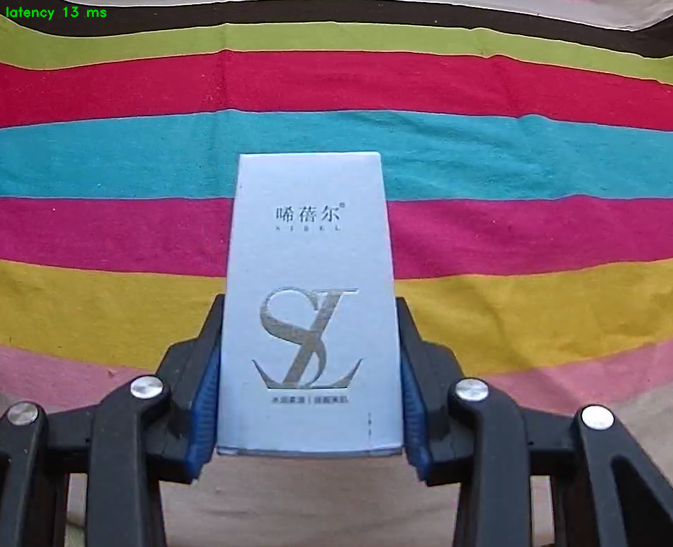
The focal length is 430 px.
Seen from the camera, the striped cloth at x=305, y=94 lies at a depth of 23.9cm.
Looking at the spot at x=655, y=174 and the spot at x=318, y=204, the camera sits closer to the spot at x=318, y=204.
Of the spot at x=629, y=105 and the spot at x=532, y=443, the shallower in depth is the spot at x=532, y=443.
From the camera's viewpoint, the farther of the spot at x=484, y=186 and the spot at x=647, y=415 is the spot at x=484, y=186.
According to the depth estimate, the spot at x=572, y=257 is 18.9cm from the camera.
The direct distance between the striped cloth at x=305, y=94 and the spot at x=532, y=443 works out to 22.3cm.
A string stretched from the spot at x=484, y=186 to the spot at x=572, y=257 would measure 5.9cm.
